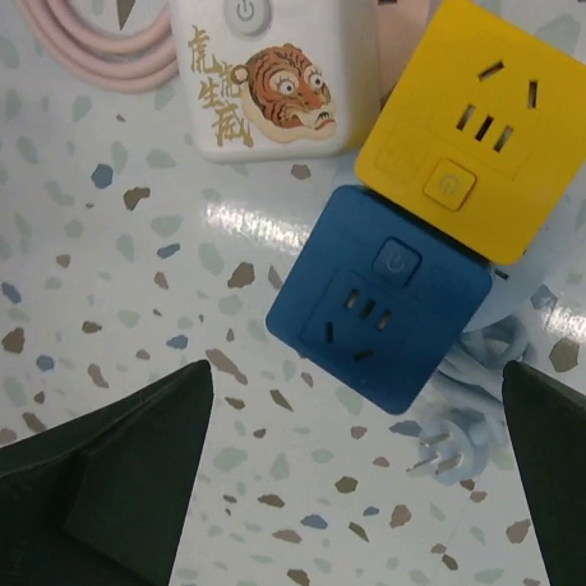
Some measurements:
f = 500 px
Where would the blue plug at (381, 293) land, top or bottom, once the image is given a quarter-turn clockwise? bottom
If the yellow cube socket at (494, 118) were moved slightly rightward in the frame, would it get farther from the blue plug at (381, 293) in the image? yes
